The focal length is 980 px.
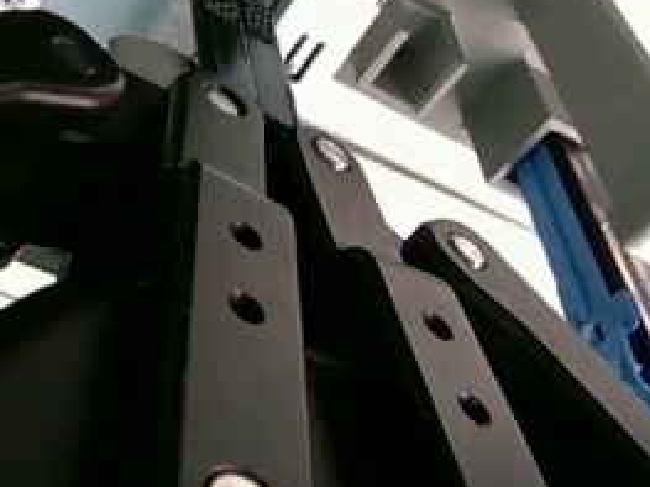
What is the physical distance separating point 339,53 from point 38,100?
0.351ft

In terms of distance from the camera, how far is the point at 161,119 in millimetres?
119

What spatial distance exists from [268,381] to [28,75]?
47mm

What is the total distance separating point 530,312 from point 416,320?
2.4 centimetres

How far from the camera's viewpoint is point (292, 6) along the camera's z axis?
19.3cm

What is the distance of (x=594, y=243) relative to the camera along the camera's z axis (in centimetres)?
34.9

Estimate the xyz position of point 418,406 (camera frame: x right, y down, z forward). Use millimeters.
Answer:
(8, 14, 89)

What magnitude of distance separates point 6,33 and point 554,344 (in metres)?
0.070

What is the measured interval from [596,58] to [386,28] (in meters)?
0.071

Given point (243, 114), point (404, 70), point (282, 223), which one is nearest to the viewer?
point (282, 223)

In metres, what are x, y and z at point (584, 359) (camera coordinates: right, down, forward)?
(0.028, 0.012, 0.116)

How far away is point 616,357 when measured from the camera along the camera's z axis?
0.316 metres

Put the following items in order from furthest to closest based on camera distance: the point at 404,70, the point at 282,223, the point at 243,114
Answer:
the point at 404,70
the point at 243,114
the point at 282,223

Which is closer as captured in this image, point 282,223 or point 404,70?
point 282,223

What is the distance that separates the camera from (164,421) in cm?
7.0

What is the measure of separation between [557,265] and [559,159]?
46mm

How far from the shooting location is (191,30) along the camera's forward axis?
0.146 meters

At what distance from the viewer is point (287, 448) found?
0.243ft

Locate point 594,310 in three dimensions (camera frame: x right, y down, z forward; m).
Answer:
(0.083, 0.019, 0.332)

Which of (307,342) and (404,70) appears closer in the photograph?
(307,342)

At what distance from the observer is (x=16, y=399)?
0.246ft

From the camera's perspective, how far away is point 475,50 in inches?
15.73
